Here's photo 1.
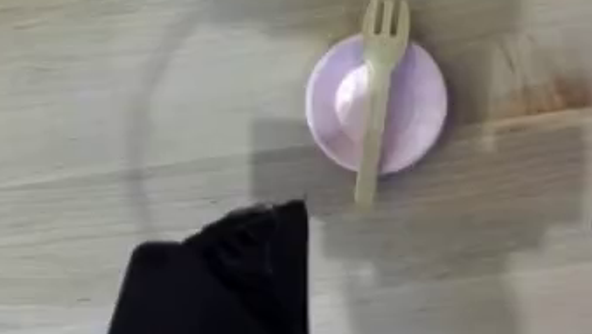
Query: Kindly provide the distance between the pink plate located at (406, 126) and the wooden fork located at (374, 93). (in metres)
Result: 0.026 m
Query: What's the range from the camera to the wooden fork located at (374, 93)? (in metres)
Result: 0.357 m
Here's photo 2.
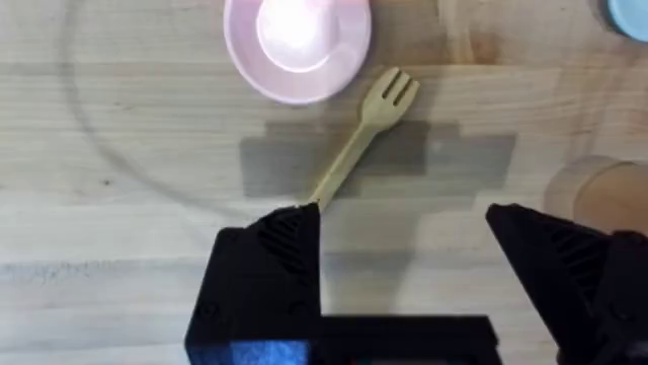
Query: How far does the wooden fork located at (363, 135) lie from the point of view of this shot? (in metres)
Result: 0.242 m
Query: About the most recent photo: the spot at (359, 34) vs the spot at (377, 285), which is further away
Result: The spot at (377, 285)
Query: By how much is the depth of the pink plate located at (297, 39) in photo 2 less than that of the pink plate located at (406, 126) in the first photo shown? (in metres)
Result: 0.155 m
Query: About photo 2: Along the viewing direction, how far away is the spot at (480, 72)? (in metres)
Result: 0.229 m
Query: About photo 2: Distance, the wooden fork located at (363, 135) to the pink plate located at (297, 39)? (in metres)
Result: 0.073 m
